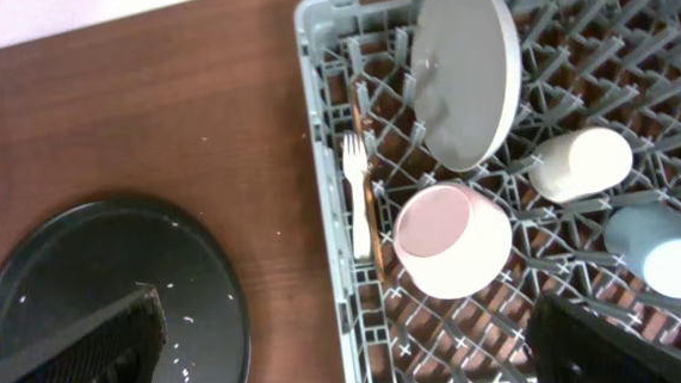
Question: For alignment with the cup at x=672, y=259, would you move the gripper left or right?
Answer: Right

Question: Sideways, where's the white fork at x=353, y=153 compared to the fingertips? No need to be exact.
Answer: 6mm right

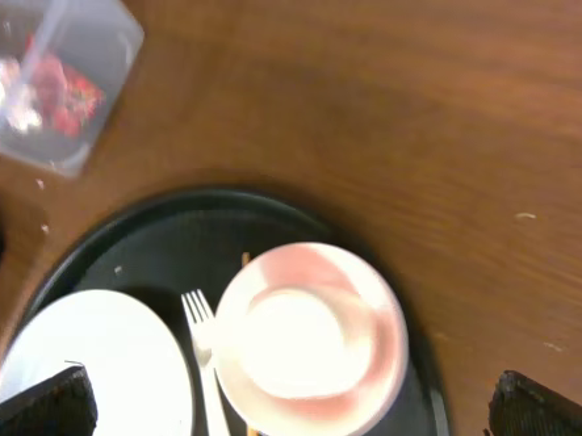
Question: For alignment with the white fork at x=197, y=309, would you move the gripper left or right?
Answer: Left

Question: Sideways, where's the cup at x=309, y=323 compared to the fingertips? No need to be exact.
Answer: 9mm right

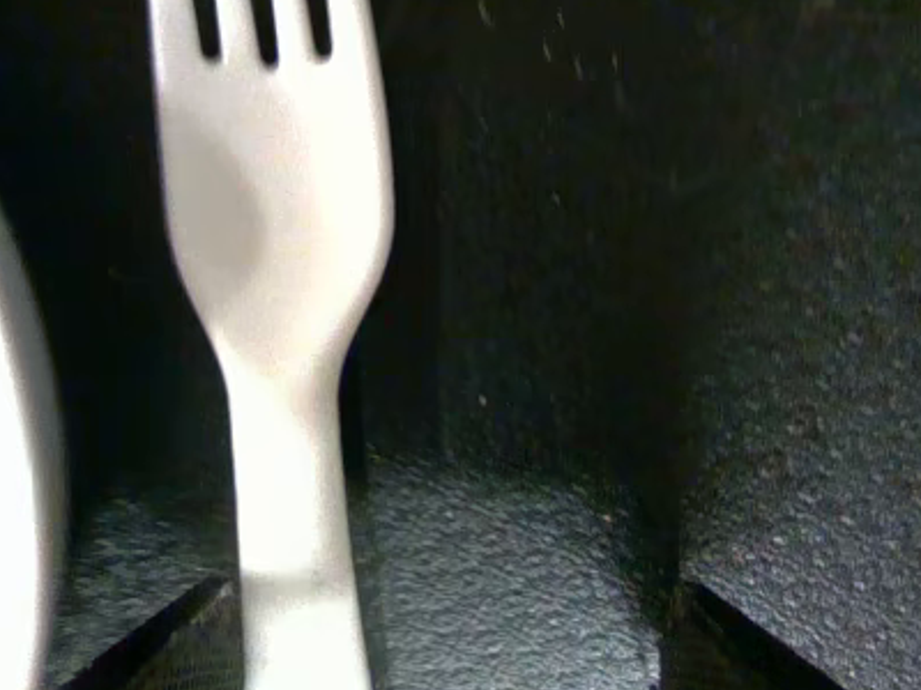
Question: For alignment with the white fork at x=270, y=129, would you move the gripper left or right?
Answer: Left

